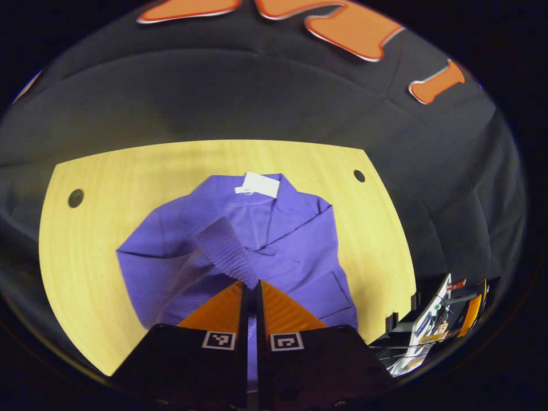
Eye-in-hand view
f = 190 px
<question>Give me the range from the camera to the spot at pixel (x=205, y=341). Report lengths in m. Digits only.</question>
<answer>0.053</answer>
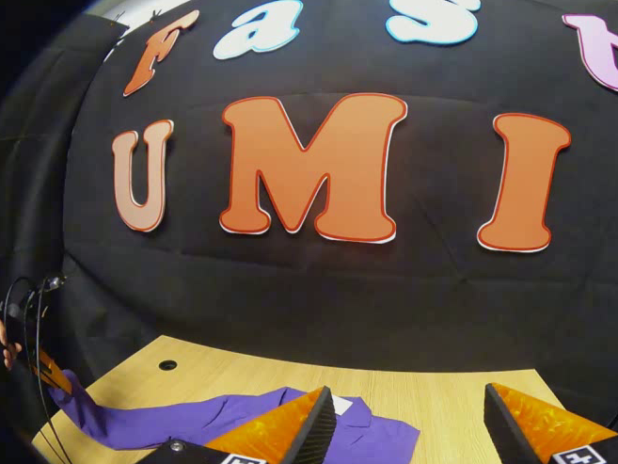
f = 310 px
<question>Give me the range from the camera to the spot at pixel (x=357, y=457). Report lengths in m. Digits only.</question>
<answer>0.359</answer>
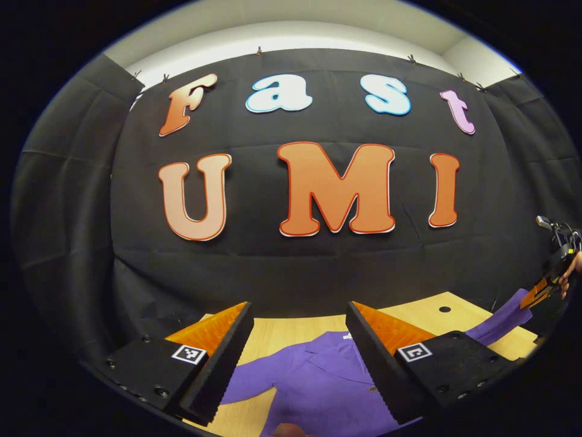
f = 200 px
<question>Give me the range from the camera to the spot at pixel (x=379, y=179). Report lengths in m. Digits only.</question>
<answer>0.605</answer>
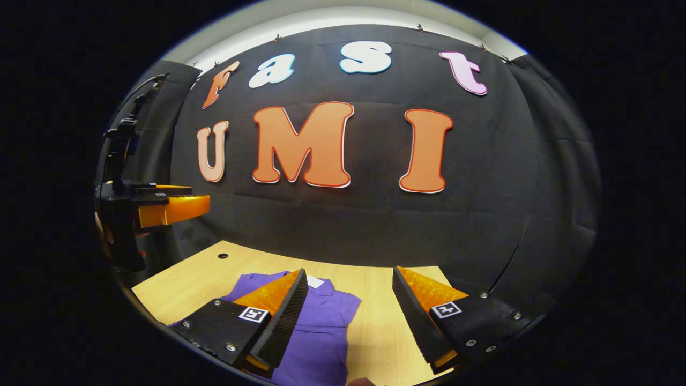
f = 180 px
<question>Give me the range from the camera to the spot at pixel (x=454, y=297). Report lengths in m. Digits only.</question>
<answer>0.076</answer>
